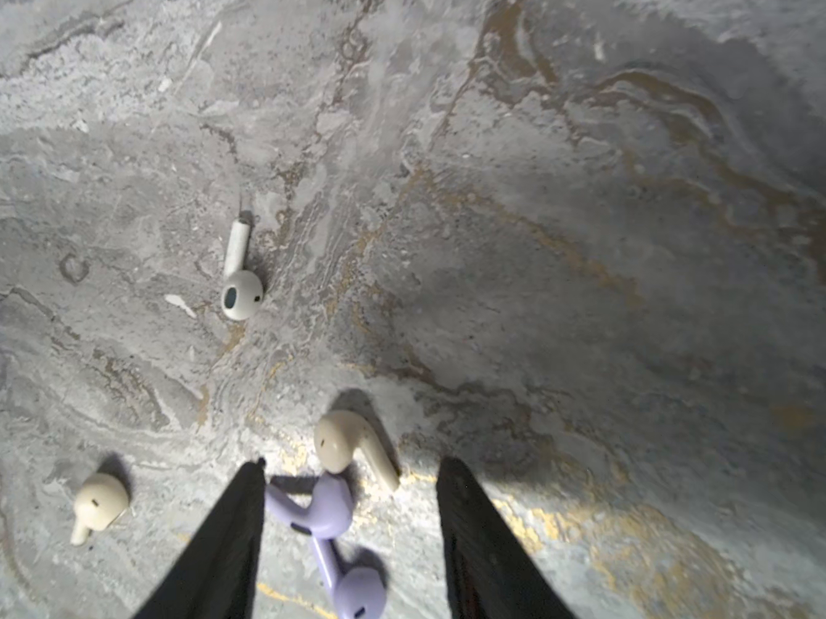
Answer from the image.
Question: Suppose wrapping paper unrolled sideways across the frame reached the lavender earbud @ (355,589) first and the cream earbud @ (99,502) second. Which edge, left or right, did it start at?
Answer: right

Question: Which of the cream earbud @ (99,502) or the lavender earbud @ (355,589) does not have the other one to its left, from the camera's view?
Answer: the cream earbud

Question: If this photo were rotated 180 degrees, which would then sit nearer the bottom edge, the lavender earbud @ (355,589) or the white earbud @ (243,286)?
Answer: the white earbud

